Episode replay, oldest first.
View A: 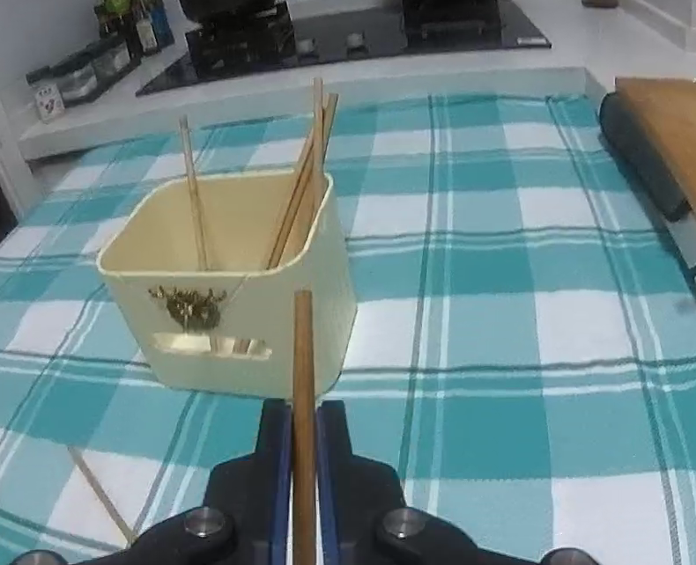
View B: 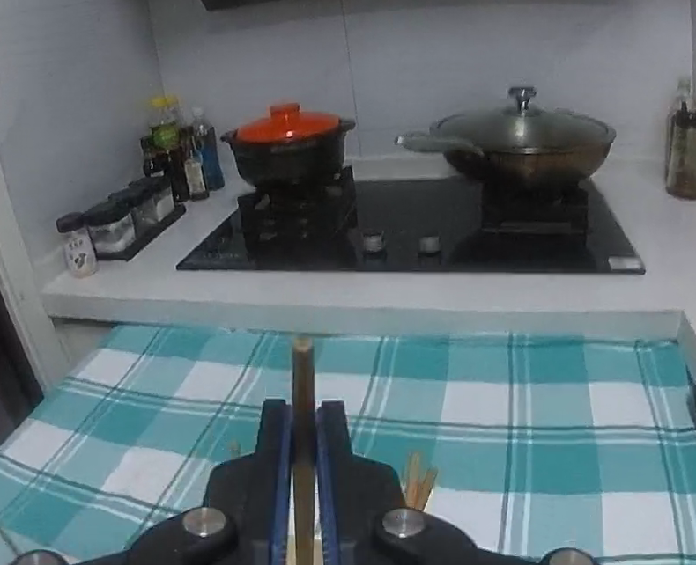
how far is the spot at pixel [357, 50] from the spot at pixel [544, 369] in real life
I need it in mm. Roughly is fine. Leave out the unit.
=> 806
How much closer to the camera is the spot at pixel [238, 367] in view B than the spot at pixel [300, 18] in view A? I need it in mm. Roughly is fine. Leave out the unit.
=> 488
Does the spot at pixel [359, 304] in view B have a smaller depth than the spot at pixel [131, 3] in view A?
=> Yes
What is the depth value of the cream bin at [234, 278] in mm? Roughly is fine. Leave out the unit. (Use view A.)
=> 325
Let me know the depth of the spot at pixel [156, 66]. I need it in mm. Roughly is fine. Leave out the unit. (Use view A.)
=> 1099
